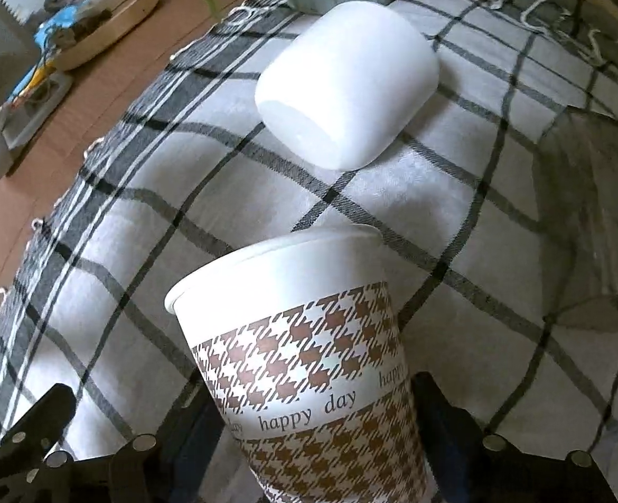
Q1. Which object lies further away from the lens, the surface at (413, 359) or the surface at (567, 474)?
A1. Probably the surface at (413, 359).

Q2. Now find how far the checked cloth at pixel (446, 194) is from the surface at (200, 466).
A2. I'd say 15.0 centimetres.

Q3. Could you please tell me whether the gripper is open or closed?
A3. The gripper is open, with its dark fingers spread apart.

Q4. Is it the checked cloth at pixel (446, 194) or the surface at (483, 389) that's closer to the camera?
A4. It's the surface at (483, 389).

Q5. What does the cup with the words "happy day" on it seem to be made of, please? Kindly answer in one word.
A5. Paper

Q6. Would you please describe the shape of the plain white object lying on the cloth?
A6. It is a short cylinder with rounded edges.

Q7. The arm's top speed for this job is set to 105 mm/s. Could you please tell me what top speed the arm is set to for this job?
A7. The arm's top speed is set to 105 mm/s.

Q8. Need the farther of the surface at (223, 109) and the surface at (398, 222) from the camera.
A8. Looks like the surface at (223, 109).

